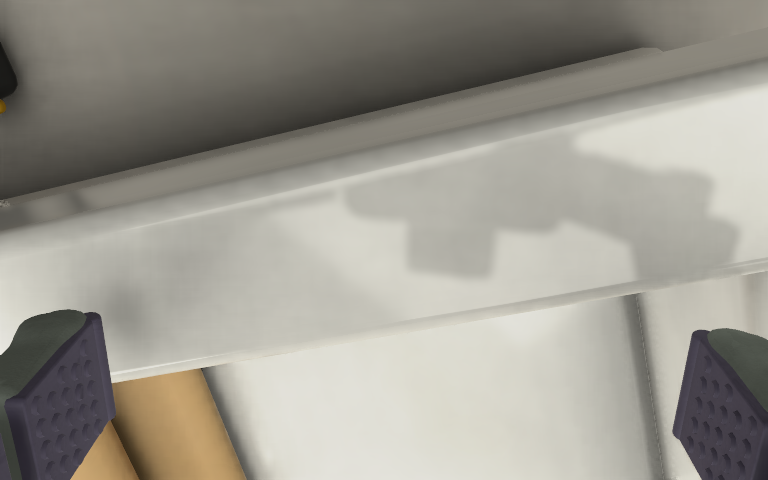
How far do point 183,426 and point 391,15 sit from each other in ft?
0.786

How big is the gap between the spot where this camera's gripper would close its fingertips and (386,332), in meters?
0.012

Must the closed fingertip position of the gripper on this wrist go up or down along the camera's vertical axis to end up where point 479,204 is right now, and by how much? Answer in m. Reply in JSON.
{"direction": "up", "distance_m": 0.031}

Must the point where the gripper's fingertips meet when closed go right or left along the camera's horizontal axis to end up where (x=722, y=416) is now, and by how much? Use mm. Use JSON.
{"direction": "right", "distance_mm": 53}

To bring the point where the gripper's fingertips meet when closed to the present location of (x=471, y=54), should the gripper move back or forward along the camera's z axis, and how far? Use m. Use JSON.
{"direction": "forward", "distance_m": 0.209}

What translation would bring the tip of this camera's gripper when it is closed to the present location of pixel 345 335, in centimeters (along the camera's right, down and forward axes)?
(-0.9, -0.5, 1.2)

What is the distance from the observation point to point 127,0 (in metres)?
0.355

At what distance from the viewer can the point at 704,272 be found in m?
0.136

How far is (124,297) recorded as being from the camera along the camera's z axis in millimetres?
152

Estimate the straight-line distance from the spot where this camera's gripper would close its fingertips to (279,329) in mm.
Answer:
27

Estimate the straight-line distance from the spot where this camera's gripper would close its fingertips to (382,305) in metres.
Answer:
0.014

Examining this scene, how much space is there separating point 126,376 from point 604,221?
106 mm

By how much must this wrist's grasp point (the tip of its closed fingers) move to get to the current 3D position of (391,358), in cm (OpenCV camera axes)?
(0.2, 4.0, 25.8)

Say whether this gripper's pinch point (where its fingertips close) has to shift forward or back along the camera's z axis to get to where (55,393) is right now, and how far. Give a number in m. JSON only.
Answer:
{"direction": "back", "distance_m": 0.021}

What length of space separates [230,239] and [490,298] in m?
0.052

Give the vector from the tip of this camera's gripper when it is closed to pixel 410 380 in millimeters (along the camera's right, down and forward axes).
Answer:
(13, 52, 263)

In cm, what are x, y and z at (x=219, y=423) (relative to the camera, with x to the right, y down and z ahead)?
(-9.2, 10.2, 41.0)

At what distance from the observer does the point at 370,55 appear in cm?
35.2

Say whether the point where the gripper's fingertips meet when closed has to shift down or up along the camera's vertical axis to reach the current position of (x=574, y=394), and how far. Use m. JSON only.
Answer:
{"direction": "down", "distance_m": 0.058}

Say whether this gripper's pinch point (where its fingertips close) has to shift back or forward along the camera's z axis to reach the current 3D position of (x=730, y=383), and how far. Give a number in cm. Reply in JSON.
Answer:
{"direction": "back", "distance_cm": 2.1}
